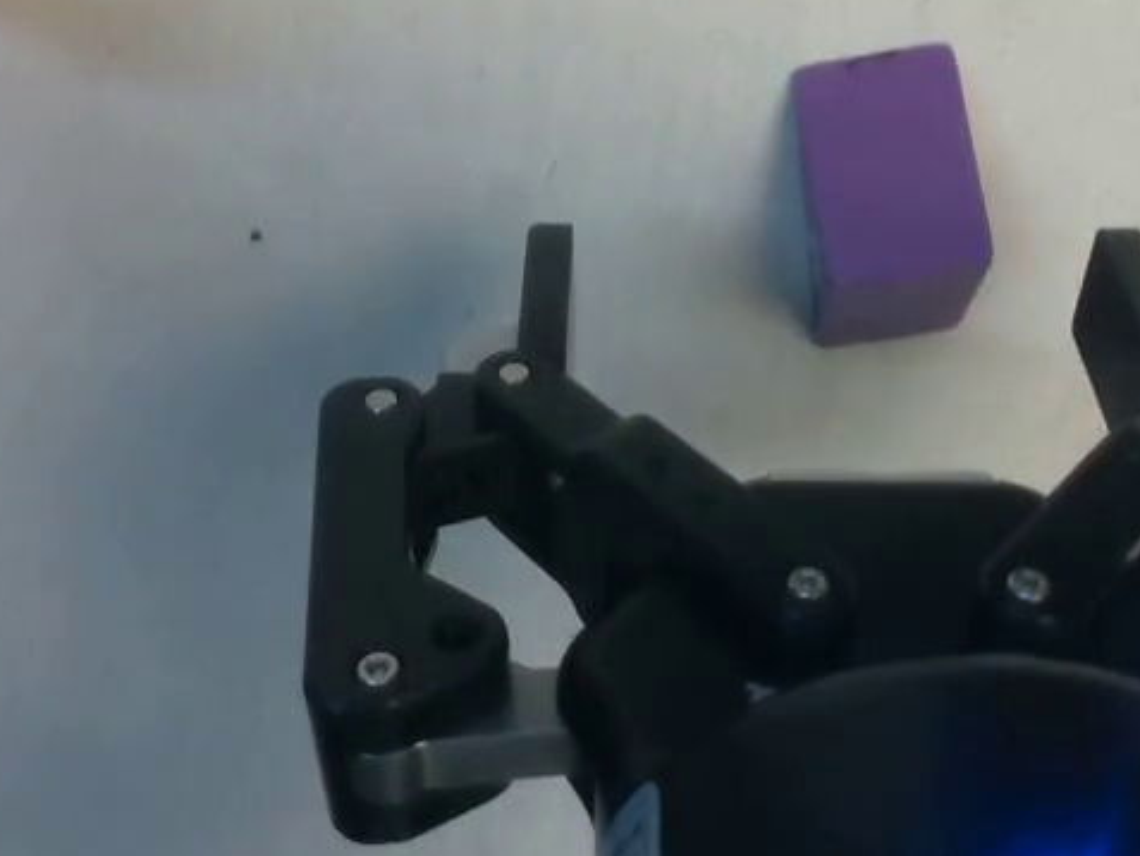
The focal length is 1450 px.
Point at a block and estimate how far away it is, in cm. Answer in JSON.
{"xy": [885, 190], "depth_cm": 25.2}
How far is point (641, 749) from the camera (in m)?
0.130
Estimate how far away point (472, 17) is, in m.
0.253
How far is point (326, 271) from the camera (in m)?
0.280
